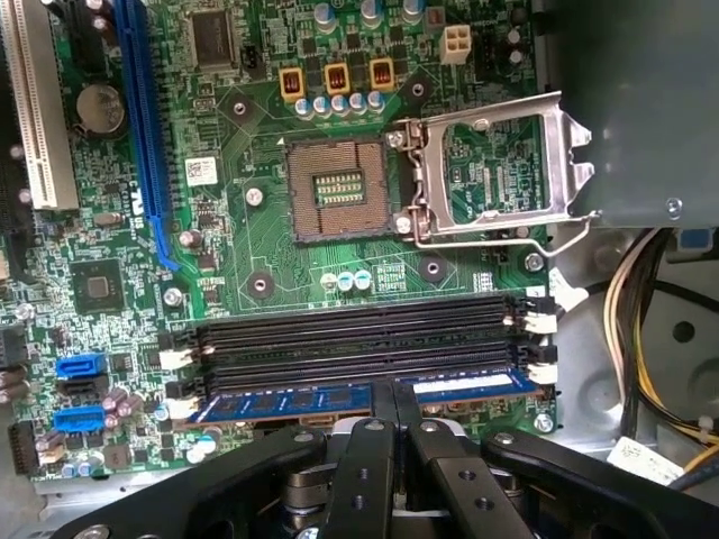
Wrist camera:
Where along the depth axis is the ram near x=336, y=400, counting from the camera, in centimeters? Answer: 17.8 cm
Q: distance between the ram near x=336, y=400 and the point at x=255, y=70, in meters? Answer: 0.140 m
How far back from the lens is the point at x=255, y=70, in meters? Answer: 0.184 m
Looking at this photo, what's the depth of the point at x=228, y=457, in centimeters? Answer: 10.1 cm
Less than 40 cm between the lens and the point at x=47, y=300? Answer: yep
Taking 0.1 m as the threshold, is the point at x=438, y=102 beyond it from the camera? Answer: yep
